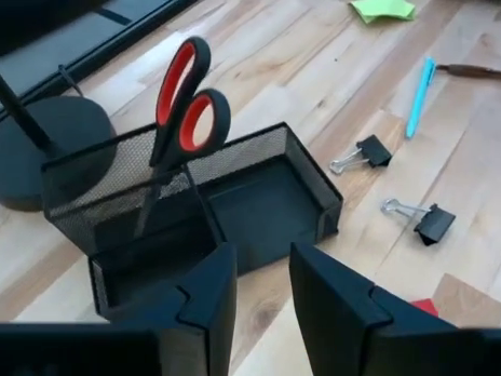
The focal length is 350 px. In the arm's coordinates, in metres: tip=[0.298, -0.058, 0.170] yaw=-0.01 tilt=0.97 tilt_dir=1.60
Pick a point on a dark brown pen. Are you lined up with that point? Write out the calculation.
Dark brown pen: at (464, 70)
Spot straight below the gripper: (262, 367)
Offset right in the image ≈ 0.257 m
Offset up in the image ≈ 0.316 m
Image right, in the arm's axes = (cos(yaw), sin(yaw)) = (cos(-0.01), sin(-0.01)) = (1.000, -0.010)
Image up, in the arm's axes = (-sin(yaw), cos(yaw)) = (0.010, 1.000)
Move = offset right × image right + offset up × image up = 0.257 × (1.000, -0.010) + 0.316 × (0.010, 1.000) = (0.260, 0.313) m
Target = tip + move = (0.298, -0.058) + (0.260, 0.313) = (0.558, 0.255) m
Distance to move = √(0.260² + 0.313²) = 0.407 m
Lined up (within 0.02 m)? 0.407 ≥ 0.02, so no
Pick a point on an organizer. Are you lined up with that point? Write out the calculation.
Organizer: at (251, 198)
Spot straight below the gripper: (262, 367)
Offset right in the image ≈ -0.005 m
Offset up in the image ≈ 0.151 m
Image right, in the arm's axes = (cos(yaw), sin(yaw)) = (cos(-0.01), sin(-0.01)) = (1.000, -0.010)
Image up, in the arm's axes = (-sin(yaw), cos(yaw)) = (0.010, 1.000)
Move = offset right × image right + offset up × image up = -0.005 × (1.000, -0.010) + 0.151 × (0.010, 1.000) = (-0.003, 0.151) m
Target = tip + move = (0.298, -0.058) + (-0.003, 0.151) = (0.295, 0.093) m
Distance to move = √((-0.003)² + 0.151²) = 0.151 m
Lined up (within 0.02 m)? 0.151 ≥ 0.02, so no
